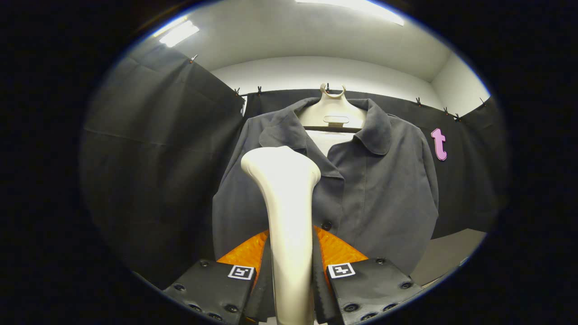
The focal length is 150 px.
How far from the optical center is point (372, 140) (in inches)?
8.74

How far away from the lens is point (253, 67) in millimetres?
1714

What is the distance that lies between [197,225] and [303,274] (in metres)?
0.788

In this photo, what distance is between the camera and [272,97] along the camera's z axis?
3.974ft

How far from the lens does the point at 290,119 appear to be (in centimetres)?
26.8

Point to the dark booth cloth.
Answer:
[148,148]

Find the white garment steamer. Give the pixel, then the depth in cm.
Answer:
(289, 203), 11.9 cm

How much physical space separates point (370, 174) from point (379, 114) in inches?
5.41

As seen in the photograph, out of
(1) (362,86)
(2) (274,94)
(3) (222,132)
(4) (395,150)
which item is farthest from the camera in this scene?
(1) (362,86)

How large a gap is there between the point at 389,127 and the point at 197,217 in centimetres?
89.5

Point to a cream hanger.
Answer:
(333, 114)

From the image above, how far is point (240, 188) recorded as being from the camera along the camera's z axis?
245mm

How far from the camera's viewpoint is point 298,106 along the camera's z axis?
11.36 inches

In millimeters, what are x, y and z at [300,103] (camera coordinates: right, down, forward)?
(16, -166, 298)

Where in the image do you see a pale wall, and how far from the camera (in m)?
[316, 72], 1.514 m

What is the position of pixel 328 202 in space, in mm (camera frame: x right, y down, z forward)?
(53, 61, 220)

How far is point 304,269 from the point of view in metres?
0.083

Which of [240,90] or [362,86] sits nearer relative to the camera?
[362,86]

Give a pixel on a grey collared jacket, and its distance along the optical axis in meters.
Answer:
(379, 194), 0.209 meters

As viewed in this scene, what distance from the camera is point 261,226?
8.87 inches

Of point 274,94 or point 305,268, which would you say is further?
point 274,94

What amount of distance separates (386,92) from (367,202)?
1.926m
